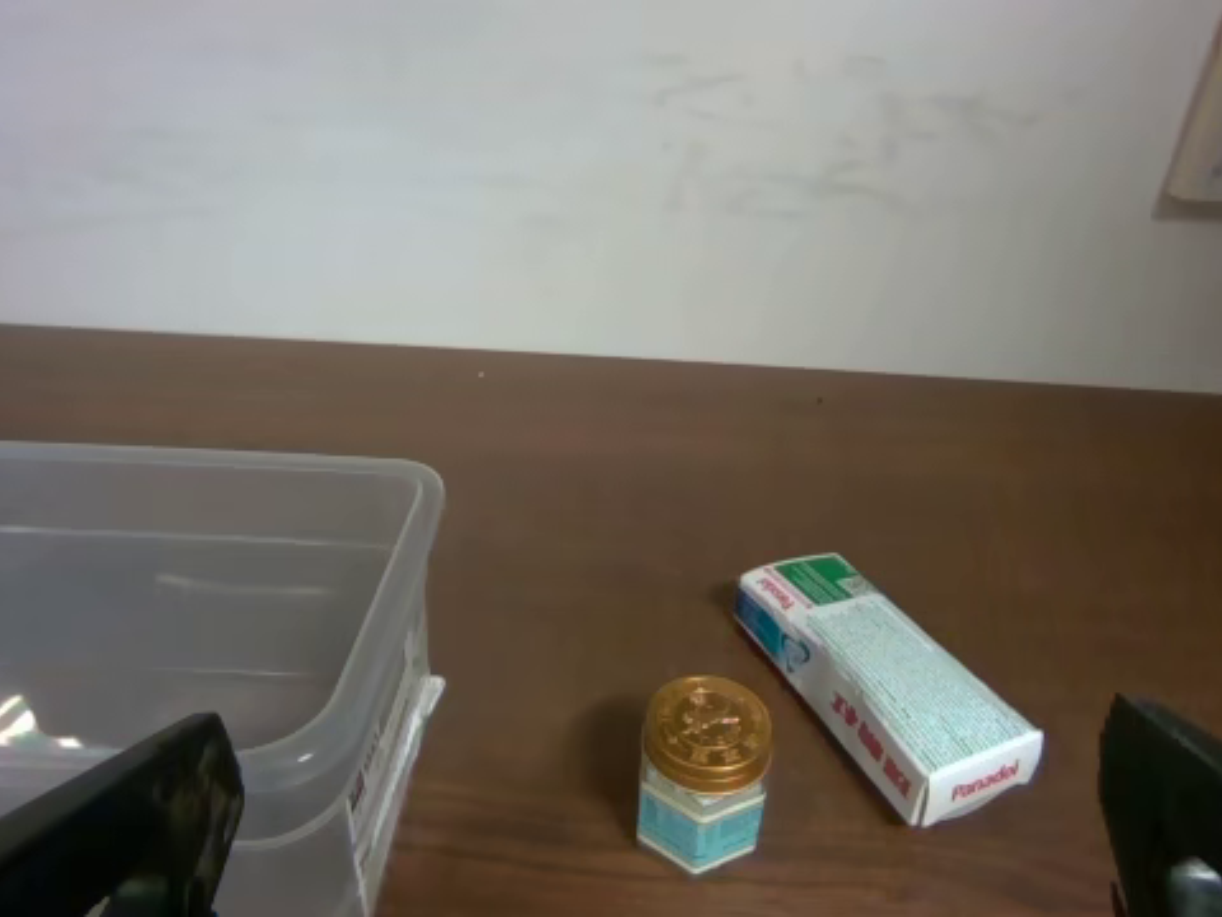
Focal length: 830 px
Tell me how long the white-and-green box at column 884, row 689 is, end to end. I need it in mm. roughly 125 millimeters
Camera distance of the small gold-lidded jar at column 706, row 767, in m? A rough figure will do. roughly 0.24 meters
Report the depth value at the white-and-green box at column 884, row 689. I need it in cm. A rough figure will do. roughly 29 centimeters
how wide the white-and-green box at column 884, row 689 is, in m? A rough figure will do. roughly 0.05 meters
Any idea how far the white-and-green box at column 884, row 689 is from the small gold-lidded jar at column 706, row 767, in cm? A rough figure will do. roughly 9 centimeters
